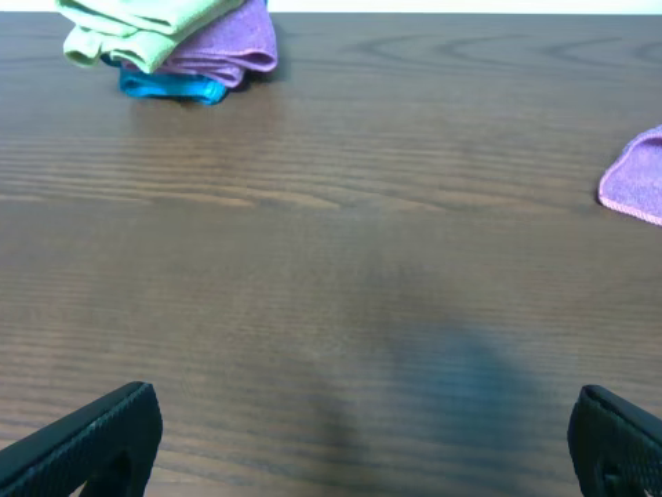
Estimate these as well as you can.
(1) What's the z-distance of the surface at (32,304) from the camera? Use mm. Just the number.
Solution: 279
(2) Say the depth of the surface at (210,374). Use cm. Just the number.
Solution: 23.9
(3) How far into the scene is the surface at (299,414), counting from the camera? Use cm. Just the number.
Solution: 22.1
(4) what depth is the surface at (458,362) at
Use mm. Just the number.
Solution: 232
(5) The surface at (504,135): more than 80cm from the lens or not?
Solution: nope
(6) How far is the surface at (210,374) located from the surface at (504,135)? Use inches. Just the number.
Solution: 11.4
